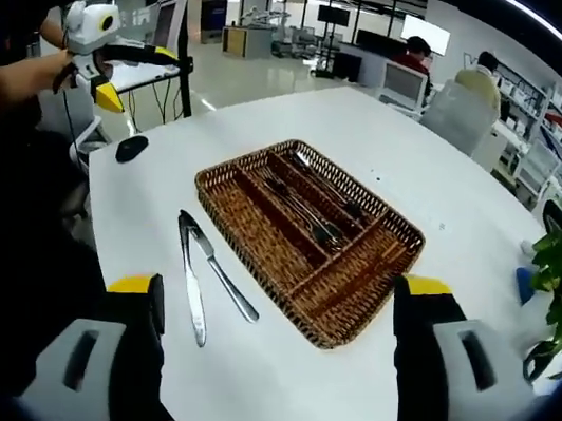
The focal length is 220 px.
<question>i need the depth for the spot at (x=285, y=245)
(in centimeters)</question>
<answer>36.1 centimeters</answer>
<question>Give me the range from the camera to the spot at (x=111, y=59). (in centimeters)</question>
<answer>20.7 centimeters</answer>
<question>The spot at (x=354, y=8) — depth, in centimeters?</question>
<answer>345.8 centimeters</answer>
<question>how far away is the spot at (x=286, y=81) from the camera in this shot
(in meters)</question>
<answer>3.117 meters</answer>
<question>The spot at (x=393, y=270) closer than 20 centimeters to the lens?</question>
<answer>no</answer>
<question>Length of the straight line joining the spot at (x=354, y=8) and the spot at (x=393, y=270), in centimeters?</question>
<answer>596.2 centimeters</answer>
